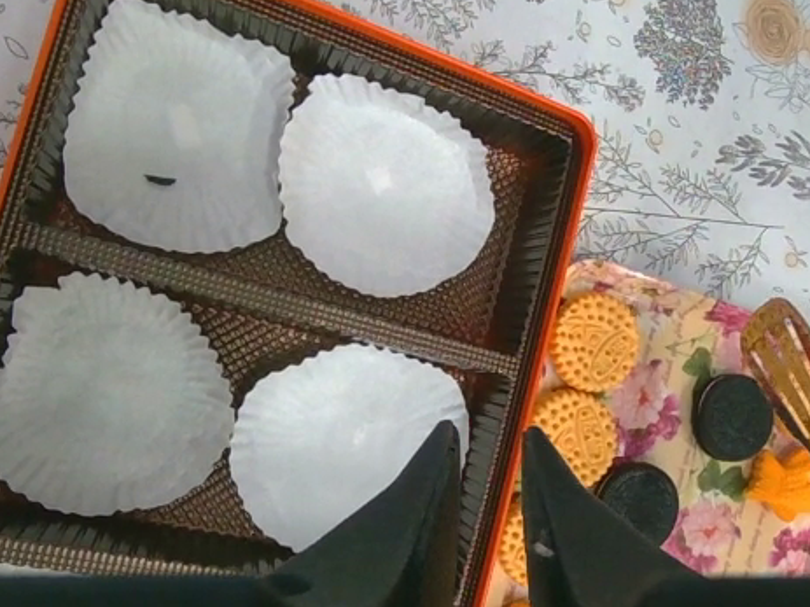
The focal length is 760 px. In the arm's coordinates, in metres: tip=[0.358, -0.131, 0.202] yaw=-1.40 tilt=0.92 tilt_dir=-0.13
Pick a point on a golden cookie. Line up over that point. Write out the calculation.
Golden cookie: pixel (595, 341)
Going straight down, the gripper lands at: (339, 379)
Gap right in the picture: about 0.122 m
Gap up in the picture: about 0.017 m
Picture right, in the arm's axes = (cos(yaw), sin(yaw)) = (cos(-1.40), sin(-1.40)) = (0.170, -0.985)
Picture up, in the arm's axes = (-sin(yaw), cos(yaw)) = (0.985, 0.170)
Move = gap right * picture right + gap up * picture up = 0.122 * (0.170, -0.985) + 0.017 * (0.985, 0.170) = (0.037, -0.117) m
Target = tip + move = (0.358, -0.131) + (0.037, -0.117) = (0.395, -0.248) m
Distance to move = sqrt(0.037^2 + (-0.117)^2) = 0.123 m
Already lined up (within 0.02 m)? 0.123 >= 0.02, so no
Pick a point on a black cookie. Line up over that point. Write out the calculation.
Black cookie: pixel (730, 411)
Going straight down, the gripper lands at: (339, 379)
Gap right in the picture: about 0.201 m
Gap up in the picture: about -0.019 m
Picture right, in the arm's axes = (cos(yaw), sin(yaw)) = (cos(-1.40), sin(-1.40)) = (0.170, -0.985)
Picture up, in the arm's axes = (-sin(yaw), cos(yaw)) = (0.985, 0.170)
Move = gap right * picture right + gap up * picture up = 0.201 * (0.170, -0.985) + (-0.019) * (0.985, 0.170) = (0.015, -0.201) m
Target = tip + move = (0.358, -0.131) + (0.015, -0.201) = (0.373, -0.332) m
Distance to move = sqrt(0.015^2 + (-0.201)^2) = 0.202 m
Already lined up (within 0.02 m)? 0.202 >= 0.02, so no
